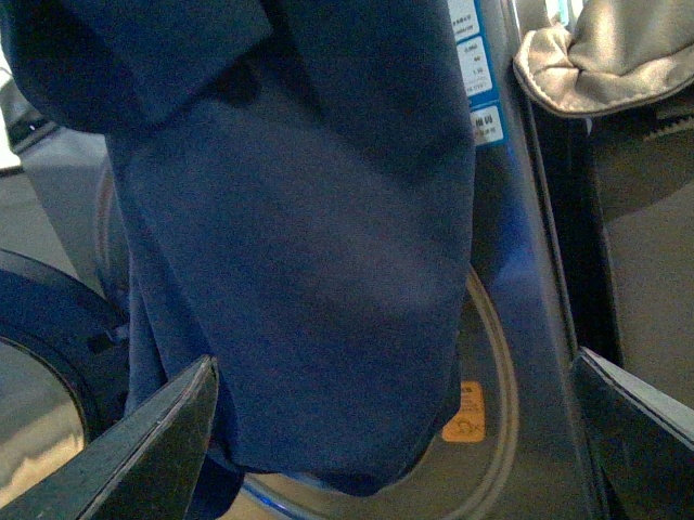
which direction should the robot hand go, and how much, to face the blue-white labels located at (477, 65) straight on
Give it in millimeters. Use a full sentence.
To aim the arm at the blue-white labels located at (477, 65), jog it 63 mm right and 47 mm up.
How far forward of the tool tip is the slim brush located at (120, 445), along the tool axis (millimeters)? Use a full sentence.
I can't see the slim brush here.
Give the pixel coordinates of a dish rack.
I don't see any dish rack in this image.
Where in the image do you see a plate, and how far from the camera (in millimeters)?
I can't find the plate in this picture.
